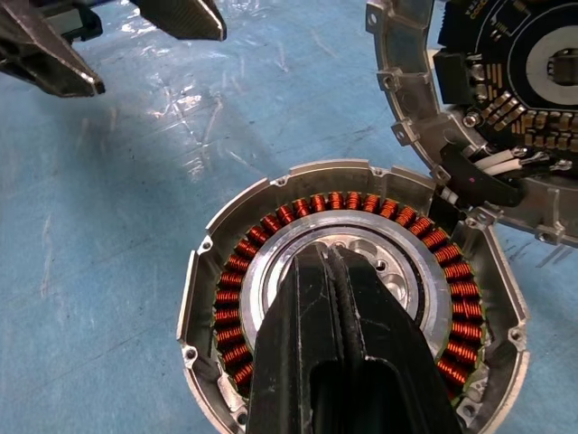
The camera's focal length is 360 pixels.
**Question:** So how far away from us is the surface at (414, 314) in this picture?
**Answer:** Roughly 100 millimetres.

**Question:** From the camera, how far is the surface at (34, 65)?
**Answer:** Roughly 105 millimetres.

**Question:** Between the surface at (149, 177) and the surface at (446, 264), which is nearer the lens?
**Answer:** The surface at (446, 264).

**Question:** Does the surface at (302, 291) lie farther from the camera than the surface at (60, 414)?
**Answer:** No.

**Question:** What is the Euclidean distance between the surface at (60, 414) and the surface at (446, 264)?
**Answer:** Roughly 135 millimetres.

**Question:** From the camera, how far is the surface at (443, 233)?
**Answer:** Roughly 114 millimetres.

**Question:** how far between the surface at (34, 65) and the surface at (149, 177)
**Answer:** Roughly 82 millimetres.

